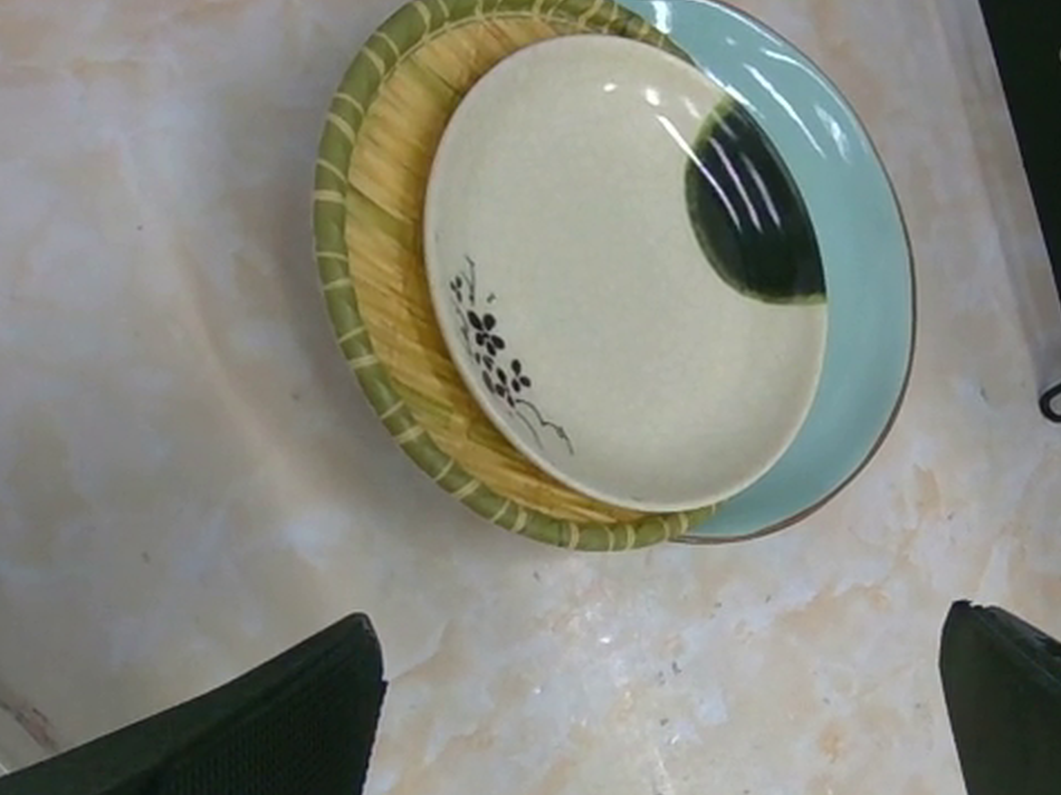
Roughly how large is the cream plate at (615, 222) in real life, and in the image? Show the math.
True span: about 14.9 cm
Opposite edges: (500, 65), (749, 481)
Span in pixels = sqrt((749 - 500)^2 + (481 - 65)^2) = 485 px
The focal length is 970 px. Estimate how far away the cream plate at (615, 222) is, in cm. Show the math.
Distance = focal length * true span / span in pixels = 970 * 14.9 / 485 = 29.8 cm
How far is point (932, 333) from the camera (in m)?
0.418
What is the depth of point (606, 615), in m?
0.335
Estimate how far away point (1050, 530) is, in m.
0.440
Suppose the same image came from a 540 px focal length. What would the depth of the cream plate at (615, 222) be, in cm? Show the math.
Distance = focal length * true span / span in pixels = 540 * 14.9 / 485 = 16.6 cm
